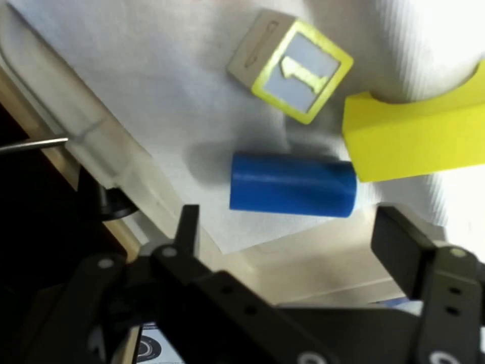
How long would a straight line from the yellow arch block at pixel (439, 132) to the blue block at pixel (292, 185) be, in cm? approximately 6.6cm
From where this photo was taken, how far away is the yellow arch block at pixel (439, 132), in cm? approximately 14.0cm
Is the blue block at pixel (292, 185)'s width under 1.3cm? no
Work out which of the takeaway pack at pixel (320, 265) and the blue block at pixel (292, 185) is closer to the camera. the blue block
